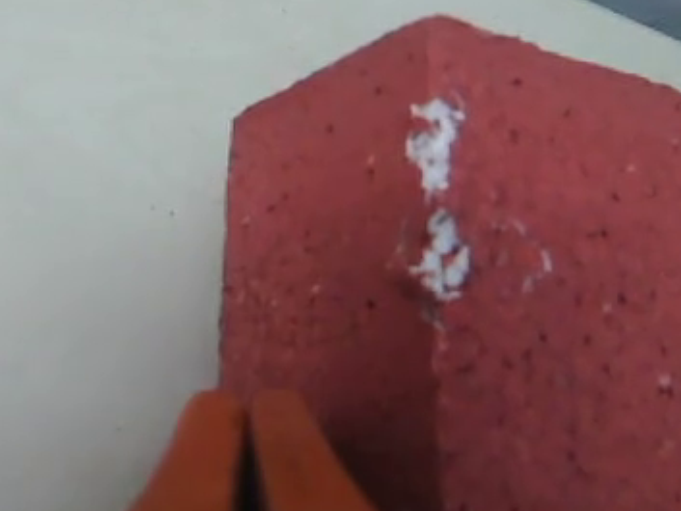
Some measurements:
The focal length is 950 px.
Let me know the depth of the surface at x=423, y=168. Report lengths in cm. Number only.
13.0
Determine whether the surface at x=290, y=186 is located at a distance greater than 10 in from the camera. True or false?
False
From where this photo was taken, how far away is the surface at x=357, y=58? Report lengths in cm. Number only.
15.1
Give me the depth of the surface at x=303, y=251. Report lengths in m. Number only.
0.160
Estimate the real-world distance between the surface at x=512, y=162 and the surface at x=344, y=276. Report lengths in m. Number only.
0.030
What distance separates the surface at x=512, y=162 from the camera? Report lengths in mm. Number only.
135
